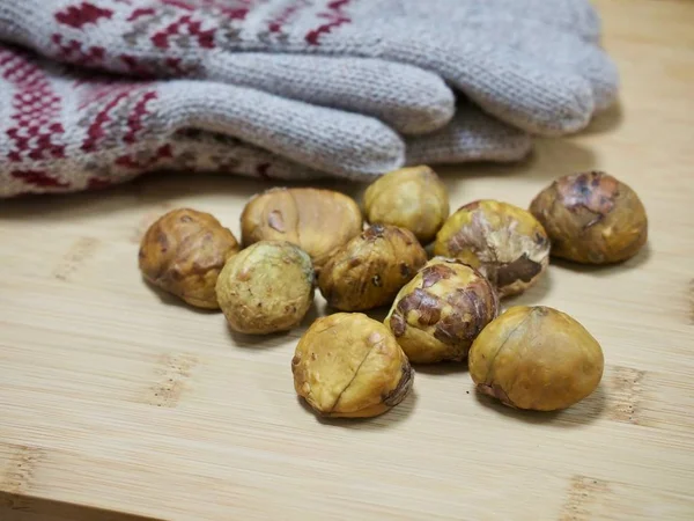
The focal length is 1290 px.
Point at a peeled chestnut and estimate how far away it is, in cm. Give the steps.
Location: (536, 359)
Opposite edges: (470, 353), (603, 365)
Apparent size = sqrt((603 - 470)^2 + (365 - 353)^2) = 134 px
Physical size: about 2.8 cm
Depth = focal length * physical size / apparent size = 1290 * 2.8 / 134 = 27.0 cm
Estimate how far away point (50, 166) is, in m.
0.334
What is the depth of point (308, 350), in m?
0.277
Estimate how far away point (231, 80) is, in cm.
34.6
